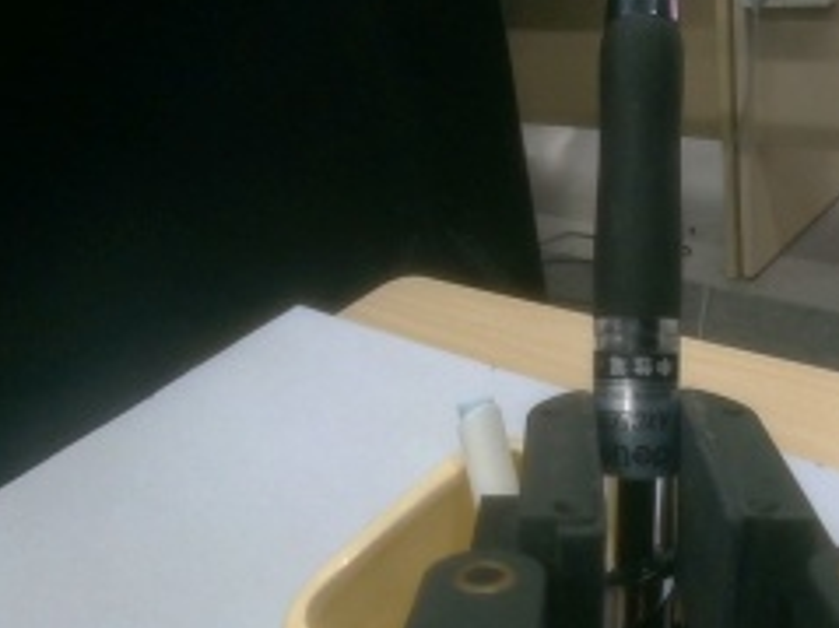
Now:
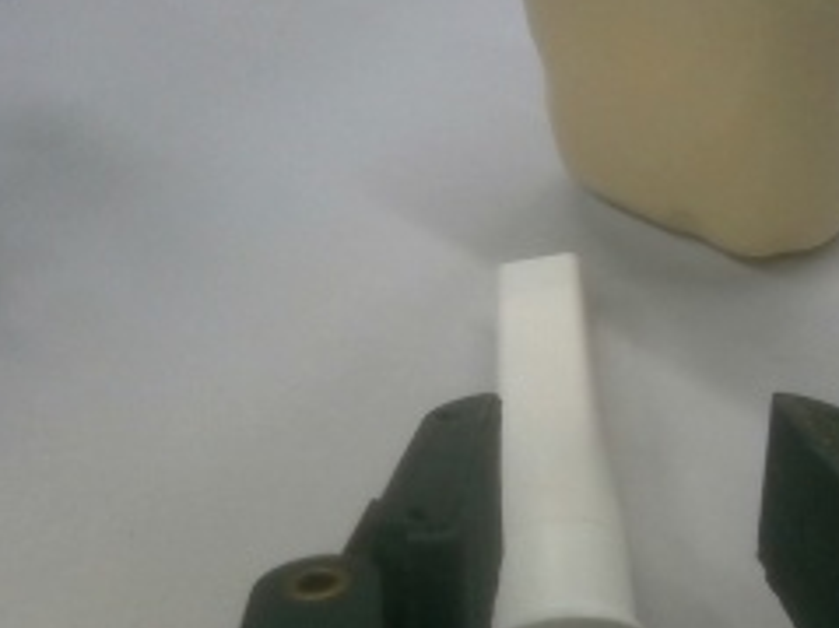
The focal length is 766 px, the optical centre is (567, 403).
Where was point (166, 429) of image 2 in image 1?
out of view
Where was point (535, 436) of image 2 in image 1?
out of view
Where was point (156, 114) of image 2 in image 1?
out of view
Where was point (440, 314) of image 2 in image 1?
out of view
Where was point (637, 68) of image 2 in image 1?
out of view
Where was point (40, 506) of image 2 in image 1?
out of view
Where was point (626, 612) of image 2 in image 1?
out of view
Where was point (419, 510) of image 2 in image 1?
on the gripper
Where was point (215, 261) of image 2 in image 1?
out of view
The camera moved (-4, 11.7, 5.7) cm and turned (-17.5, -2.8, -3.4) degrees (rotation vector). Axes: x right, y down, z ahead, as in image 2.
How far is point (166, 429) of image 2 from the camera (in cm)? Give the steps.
Same point in image 1: out of view, so can't triangulate
Estimated depth ≈ 18.6 cm
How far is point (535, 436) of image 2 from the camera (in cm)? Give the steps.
Same point in image 1: out of view, so can't triangulate
Estimated depth ≈ 14.0 cm
